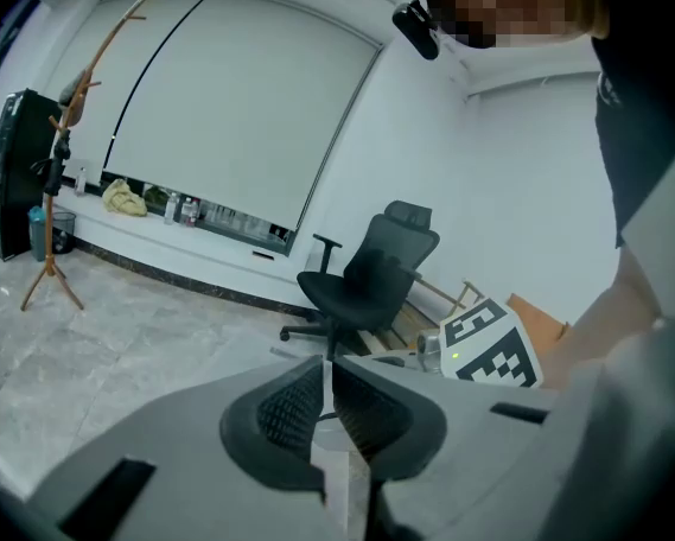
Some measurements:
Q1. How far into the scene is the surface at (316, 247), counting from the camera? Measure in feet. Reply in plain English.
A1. Around 4.0 ft.

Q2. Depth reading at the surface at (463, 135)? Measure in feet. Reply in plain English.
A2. Close to 4.2 ft.

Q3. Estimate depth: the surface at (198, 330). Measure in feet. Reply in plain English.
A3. Roughly 2.5 ft.

